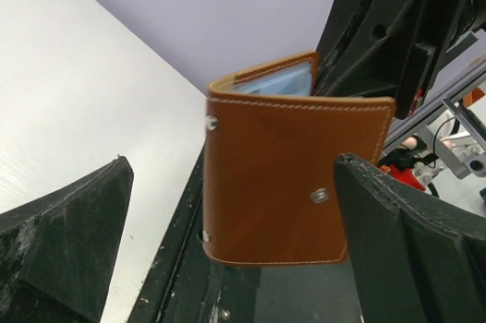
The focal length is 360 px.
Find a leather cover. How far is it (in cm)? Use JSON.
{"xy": [274, 145], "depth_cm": 15.8}
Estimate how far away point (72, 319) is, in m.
0.101
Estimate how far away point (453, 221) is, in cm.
7.8
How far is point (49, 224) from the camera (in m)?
0.088
